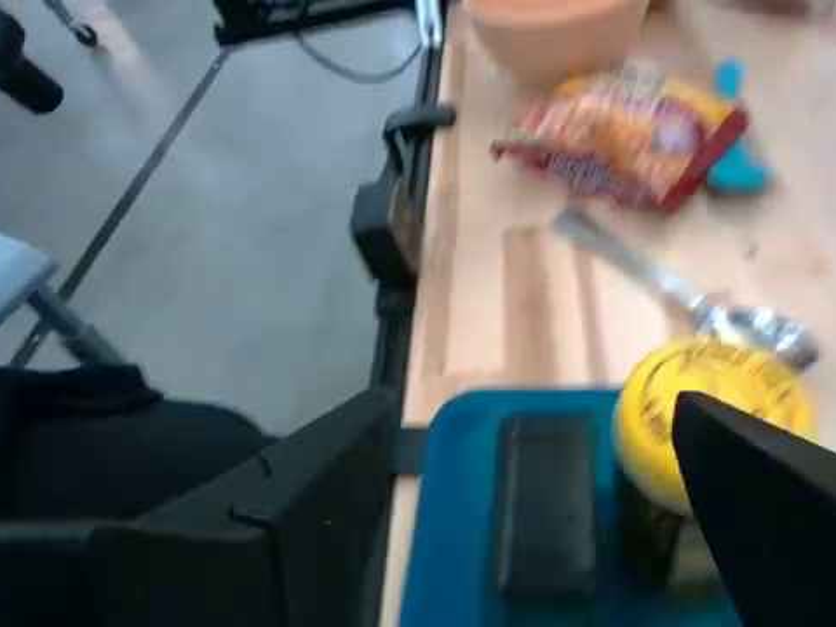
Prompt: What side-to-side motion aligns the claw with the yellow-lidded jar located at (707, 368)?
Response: For the yellow-lidded jar located at (707, 368): 5.0 centimeters right.

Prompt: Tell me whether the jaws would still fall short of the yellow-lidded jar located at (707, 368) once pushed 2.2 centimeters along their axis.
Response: Yes.

